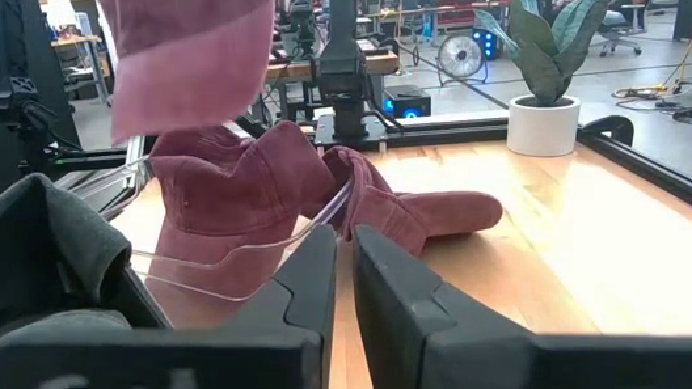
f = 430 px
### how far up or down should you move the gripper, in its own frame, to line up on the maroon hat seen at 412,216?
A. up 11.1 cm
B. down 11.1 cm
B.

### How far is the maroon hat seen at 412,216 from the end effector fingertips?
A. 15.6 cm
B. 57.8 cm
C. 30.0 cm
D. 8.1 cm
C.

